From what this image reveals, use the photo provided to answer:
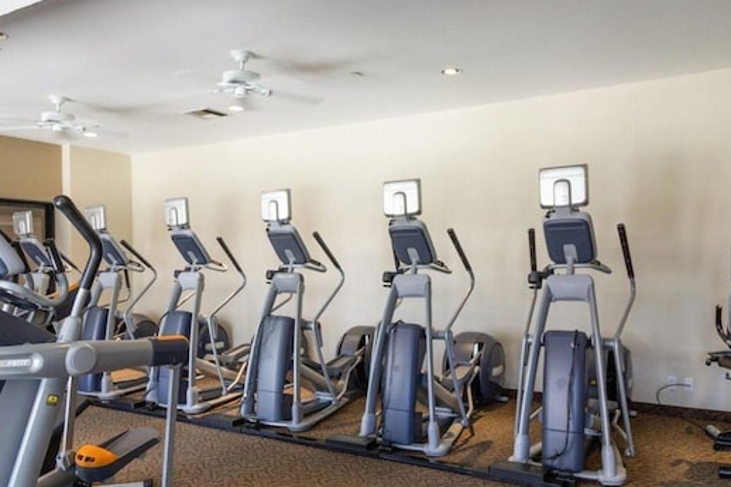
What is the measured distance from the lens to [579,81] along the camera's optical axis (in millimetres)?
5264

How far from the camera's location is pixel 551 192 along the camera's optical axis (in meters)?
3.87

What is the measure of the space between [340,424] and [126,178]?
538cm

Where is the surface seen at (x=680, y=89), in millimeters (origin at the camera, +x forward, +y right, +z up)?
(5157, 2665, 1298)

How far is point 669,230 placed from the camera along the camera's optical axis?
17.1 ft

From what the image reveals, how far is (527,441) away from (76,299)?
2.83 metres

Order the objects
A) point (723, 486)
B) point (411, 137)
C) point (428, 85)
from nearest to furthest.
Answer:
point (723, 486) → point (428, 85) → point (411, 137)

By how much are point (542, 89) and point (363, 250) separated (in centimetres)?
249

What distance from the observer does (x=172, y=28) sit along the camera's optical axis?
12.8ft

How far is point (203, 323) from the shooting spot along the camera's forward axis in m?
6.93

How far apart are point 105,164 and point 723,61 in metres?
7.29

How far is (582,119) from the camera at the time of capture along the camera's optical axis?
5.56m

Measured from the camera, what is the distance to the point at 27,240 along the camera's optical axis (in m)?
6.01

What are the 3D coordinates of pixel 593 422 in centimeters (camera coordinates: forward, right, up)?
(424, 161, -127)

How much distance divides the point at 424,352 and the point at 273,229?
1.66 metres

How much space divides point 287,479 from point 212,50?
3017 millimetres

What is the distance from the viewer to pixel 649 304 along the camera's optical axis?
5.27 meters

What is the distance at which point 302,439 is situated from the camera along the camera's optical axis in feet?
14.6

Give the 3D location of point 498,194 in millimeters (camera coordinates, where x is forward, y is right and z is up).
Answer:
(5930, 1310, 484)

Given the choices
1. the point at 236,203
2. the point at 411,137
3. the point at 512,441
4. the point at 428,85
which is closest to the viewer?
the point at 512,441

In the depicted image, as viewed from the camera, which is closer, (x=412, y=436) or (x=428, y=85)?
(x=412, y=436)

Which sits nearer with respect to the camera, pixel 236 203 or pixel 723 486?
pixel 723 486
